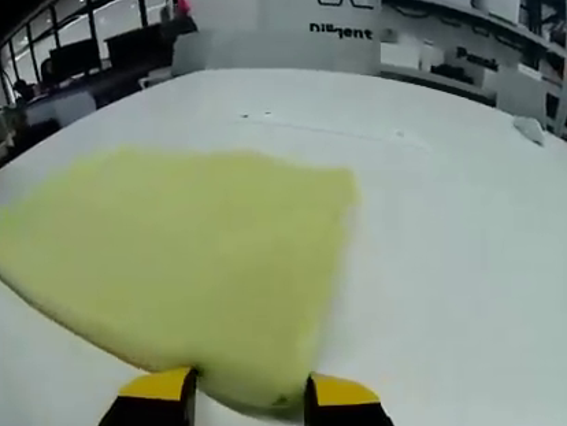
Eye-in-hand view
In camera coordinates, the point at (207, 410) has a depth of one hundred one millimetres.
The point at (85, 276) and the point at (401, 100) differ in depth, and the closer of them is the point at (85, 276).
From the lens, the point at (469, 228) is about two hundred eleven millimetres away.
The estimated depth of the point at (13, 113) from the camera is two thousand five hundred twelve millimetres.
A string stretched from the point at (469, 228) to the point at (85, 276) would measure two hundred ninety-four millimetres.
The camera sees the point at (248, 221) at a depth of one hundred ninety-four millimetres.
